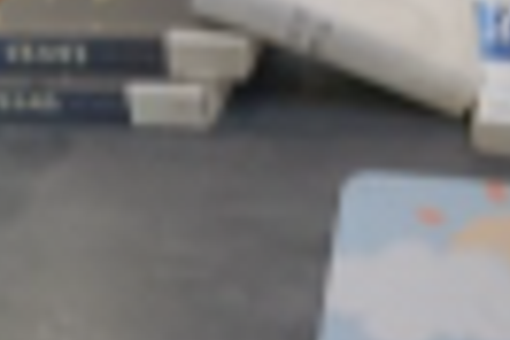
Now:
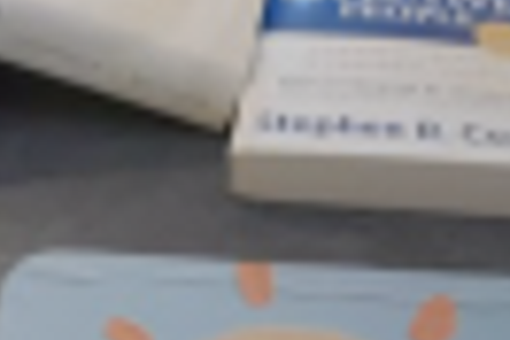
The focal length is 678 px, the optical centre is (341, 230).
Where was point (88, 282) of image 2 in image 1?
[397, 189]
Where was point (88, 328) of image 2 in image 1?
[404, 212]
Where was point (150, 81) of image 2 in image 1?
[423, 81]
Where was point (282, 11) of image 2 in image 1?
[490, 47]
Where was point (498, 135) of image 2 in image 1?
out of view
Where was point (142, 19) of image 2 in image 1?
[418, 44]
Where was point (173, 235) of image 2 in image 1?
[442, 169]
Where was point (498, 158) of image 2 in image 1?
out of view
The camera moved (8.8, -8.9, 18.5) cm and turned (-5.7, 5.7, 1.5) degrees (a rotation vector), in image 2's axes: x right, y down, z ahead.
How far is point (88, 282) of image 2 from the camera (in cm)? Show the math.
Match in image 1: (397, 189)
Lens distortion: too large to triangulate
Depth ≈ 24.4 cm
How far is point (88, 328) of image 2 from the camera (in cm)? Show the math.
Match in image 1: (404, 212)
Lens distortion: too large to triangulate
Depth ≈ 23.1 cm
